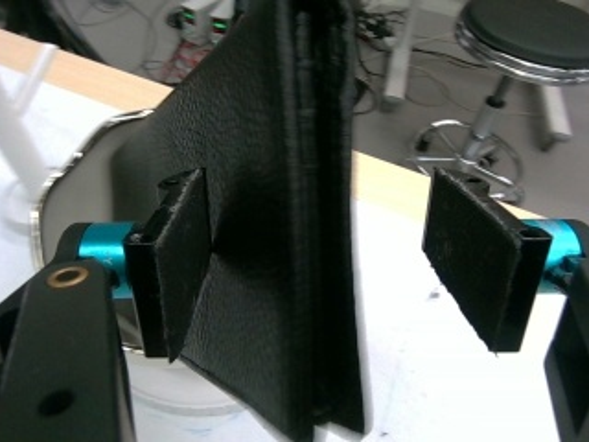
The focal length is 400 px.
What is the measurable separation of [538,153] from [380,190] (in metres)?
1.255

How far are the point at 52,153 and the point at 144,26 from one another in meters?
1.621

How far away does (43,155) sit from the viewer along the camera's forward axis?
0.331 meters

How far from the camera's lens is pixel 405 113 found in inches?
57.83

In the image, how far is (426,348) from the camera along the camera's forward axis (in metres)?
0.251

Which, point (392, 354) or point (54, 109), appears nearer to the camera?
point (392, 354)

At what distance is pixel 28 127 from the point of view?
35.1cm

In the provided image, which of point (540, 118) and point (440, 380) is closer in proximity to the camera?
point (440, 380)

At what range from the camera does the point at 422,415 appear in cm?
22.7

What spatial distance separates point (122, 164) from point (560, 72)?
832mm

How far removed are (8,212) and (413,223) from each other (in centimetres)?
29.7

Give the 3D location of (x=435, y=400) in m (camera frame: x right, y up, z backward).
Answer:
(0.081, -0.104, -0.232)

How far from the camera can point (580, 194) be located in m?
1.243

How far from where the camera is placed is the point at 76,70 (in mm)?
426

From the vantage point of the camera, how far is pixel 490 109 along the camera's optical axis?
99.0cm

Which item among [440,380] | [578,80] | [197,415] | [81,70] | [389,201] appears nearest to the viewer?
[197,415]

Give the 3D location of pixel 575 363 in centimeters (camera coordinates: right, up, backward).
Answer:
(4.9, -2.5, -7.1)
